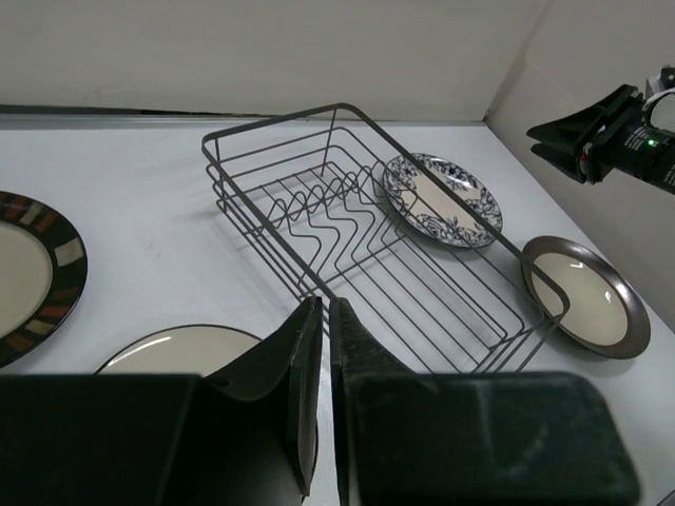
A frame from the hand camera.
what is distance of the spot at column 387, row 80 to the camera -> 774 millimeters
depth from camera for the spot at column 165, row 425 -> 36 millimeters
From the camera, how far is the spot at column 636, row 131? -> 469 millimeters
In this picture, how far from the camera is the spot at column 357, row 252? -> 571 millimeters
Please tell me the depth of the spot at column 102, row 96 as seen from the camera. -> 578 millimeters
